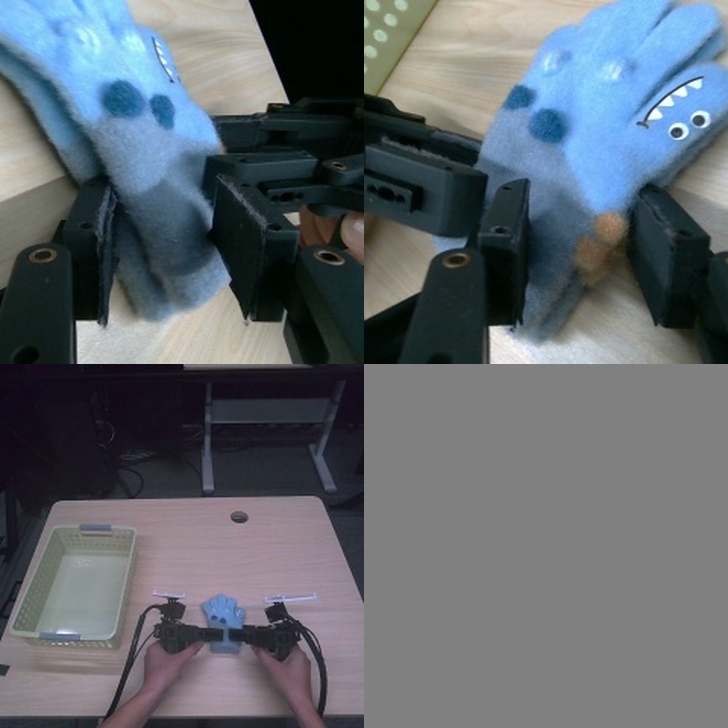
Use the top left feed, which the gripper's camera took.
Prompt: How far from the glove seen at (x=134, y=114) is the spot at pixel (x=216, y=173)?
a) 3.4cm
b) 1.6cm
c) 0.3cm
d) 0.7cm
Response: a) 3.4cm

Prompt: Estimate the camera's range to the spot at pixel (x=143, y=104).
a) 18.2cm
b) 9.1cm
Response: b) 9.1cm

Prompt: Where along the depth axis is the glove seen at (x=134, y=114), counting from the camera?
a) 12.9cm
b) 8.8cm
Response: b) 8.8cm

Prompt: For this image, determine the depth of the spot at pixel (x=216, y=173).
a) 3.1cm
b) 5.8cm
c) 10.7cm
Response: c) 10.7cm

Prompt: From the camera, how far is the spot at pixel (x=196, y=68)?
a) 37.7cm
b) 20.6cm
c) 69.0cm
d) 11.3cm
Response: b) 20.6cm

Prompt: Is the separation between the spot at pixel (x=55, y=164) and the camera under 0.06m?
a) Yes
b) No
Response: b) No

